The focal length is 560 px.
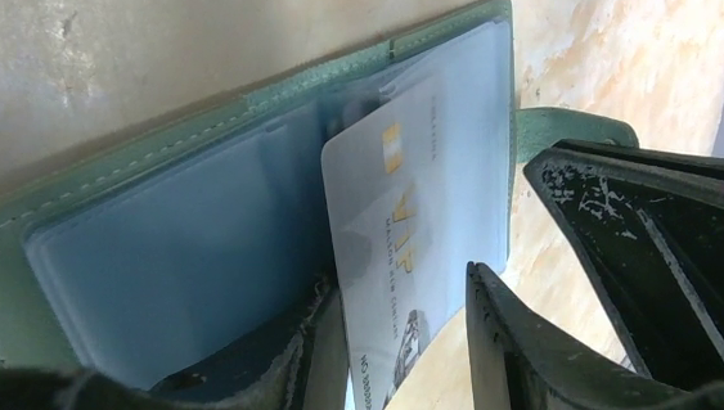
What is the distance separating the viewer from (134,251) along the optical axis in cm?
10.5

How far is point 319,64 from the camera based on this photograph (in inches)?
5.08

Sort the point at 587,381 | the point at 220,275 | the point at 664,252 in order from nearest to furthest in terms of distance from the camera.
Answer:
the point at 587,381
the point at 220,275
the point at 664,252

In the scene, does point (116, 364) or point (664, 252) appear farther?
point (664, 252)

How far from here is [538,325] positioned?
9.7 centimetres

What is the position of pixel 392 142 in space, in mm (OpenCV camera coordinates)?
(8, -16, 140)

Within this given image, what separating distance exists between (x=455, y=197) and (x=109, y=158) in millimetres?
105

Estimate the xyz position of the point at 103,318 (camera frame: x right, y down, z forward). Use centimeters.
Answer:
(-4.7, 2.0, 10.4)

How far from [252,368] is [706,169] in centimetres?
13.3

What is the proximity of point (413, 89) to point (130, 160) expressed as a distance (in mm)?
72

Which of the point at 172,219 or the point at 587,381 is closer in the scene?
the point at 587,381

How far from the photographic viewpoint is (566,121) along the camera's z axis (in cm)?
18.5

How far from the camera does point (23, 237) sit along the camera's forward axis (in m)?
0.09

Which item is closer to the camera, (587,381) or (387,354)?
(587,381)

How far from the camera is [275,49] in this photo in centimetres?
12.0

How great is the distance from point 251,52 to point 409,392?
140 mm

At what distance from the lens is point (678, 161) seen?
0.15 metres

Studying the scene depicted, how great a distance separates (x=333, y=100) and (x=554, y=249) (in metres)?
0.17

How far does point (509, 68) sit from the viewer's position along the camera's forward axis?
18.5 cm

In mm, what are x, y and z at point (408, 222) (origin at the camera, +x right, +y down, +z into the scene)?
(13, 5, 154)

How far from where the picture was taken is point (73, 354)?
10.5cm

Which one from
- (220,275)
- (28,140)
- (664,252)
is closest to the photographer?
(28,140)

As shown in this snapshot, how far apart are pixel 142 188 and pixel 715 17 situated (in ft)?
1.30
